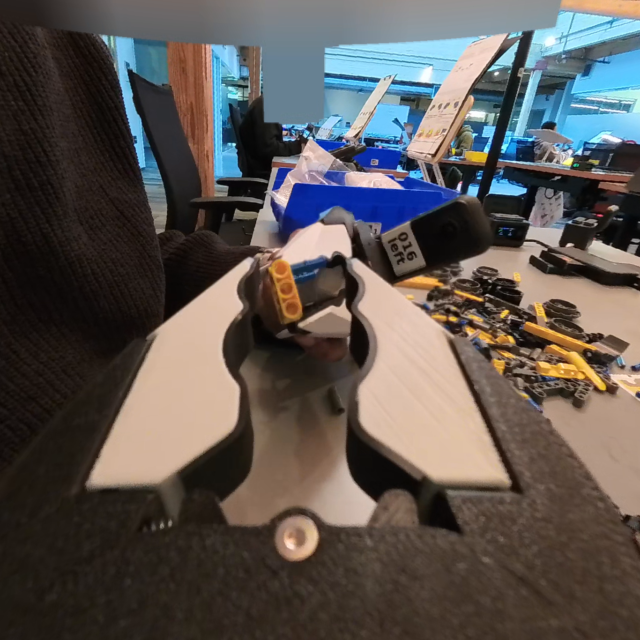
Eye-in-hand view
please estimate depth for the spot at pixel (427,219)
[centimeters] 28.7
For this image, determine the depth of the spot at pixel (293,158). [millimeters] 2161
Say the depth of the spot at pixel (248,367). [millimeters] 307
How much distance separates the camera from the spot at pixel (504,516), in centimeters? 6.2
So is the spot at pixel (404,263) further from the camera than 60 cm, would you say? nope
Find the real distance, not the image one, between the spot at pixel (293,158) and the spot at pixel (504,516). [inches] 91.7
